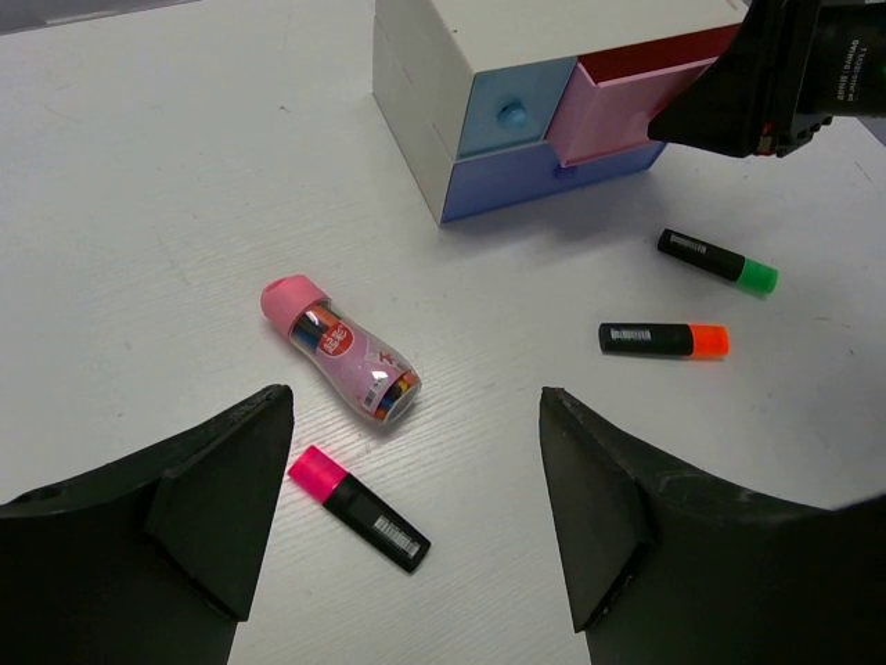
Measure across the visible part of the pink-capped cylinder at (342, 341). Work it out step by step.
Physical size ~ 4.0 cm
Edges: (318, 366), (359, 325)
Apparent size = sqrt((359 - 318)**2 + (366 - 325)**2) = 58 px
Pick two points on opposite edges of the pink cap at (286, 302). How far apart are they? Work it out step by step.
Physical size ~ 4.0 cm
Edges: (269, 319), (310, 280)
Apparent size = sqrt((310 - 269)**2 + (319 - 280)**2) = 57 px
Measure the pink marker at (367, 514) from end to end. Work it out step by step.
Physical size ~ 10.4 cm
Edges: (298, 458), (421, 559)
Apparent size = sqrt((421 - 298)**2 + (559 - 458)**2) = 159 px
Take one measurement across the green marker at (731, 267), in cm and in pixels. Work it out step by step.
Physical size ~ 10.7 cm
Edges: (659, 239), (775, 284)
Apparent size = sqrt((775 - 659)**2 + (284 - 239)**2) = 124 px
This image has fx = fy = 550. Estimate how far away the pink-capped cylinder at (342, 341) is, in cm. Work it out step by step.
Depth = focal length * physical size / apparent size = 550 * 4.0 / 58 = 37.9 cm
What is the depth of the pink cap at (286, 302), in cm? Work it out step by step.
Depth = focal length * physical size / apparent size = 550 * 4.0 / 57 = 38.6 cm
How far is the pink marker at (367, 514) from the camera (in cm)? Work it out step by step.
Depth = focal length * physical size / apparent size = 550 * 10.4 / 159 = 36.0 cm
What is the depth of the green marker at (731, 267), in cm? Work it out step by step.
Depth = focal length * physical size / apparent size = 550 * 10.7 / 124 = 47.5 cm
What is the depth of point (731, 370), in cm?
44.8
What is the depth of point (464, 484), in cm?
38.3
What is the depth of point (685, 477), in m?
0.08
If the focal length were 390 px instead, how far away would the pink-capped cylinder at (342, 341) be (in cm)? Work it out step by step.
Depth = focal length * physical size / apparent size = 390 * 4.0 / 58 = 26.9 cm
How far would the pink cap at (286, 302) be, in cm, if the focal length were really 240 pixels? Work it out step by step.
Depth = focal length * physical size / apparent size = 240 * 4.0 / 57 = 16.8 cm
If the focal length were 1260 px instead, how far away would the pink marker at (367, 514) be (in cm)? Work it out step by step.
Depth = focal length * physical size / apparent size = 1260 * 10.4 / 159 = 82.4 cm
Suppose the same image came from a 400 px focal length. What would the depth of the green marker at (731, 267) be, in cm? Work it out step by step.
Depth = focal length * physical size / apparent size = 400 * 10.7 / 124 = 34.5 cm
